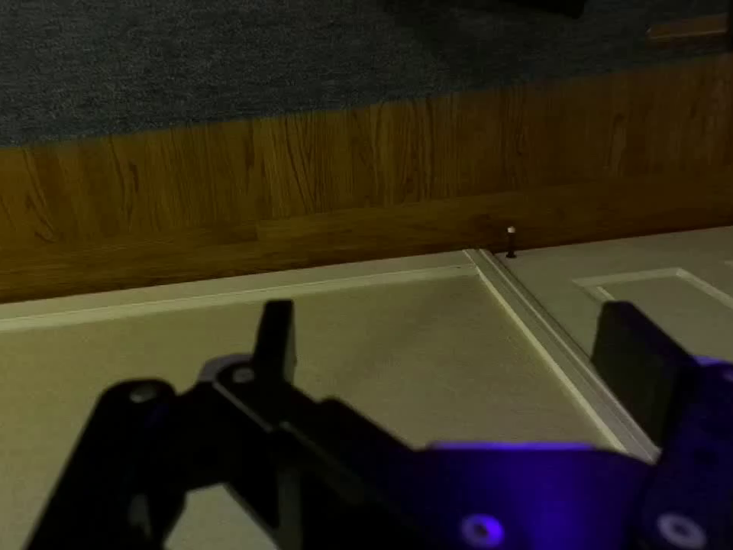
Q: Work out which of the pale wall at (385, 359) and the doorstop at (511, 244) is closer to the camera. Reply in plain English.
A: That would be the pale wall.
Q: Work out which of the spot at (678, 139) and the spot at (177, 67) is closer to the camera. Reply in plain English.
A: That would be the spot at (177, 67).
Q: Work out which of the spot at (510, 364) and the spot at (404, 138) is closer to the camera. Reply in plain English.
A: That would be the spot at (510, 364).
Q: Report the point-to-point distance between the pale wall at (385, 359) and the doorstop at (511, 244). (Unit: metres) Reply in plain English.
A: The distance is about 0.6 m.
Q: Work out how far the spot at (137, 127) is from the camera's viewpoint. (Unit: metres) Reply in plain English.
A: Somewhere near 1.2 m.
